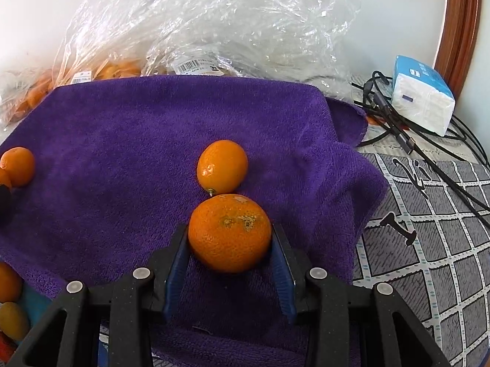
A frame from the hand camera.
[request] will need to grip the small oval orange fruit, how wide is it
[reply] 3.1 cm
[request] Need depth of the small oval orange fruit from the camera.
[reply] 13.8 cm
